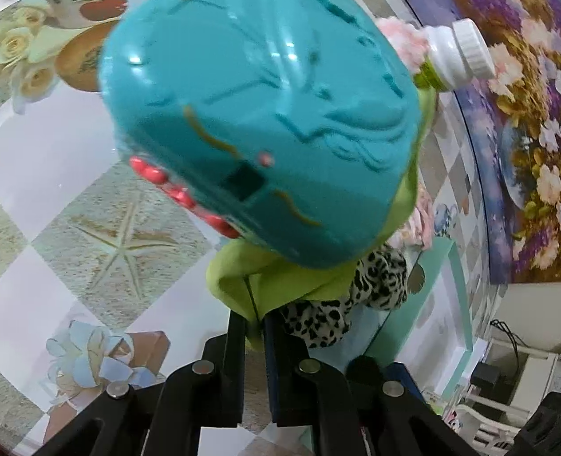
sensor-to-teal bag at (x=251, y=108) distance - 4.5 centimeters
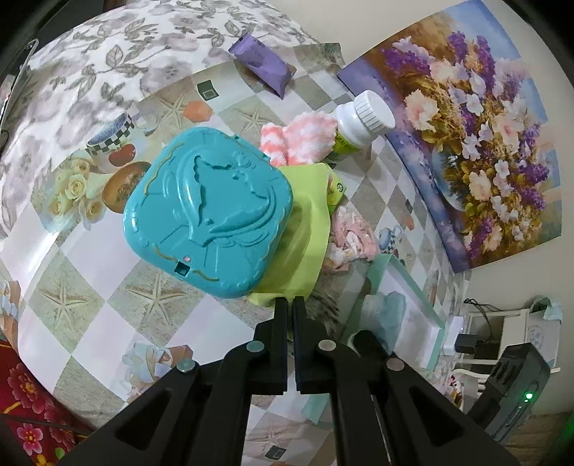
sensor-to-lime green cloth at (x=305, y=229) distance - 14.4 centimeters
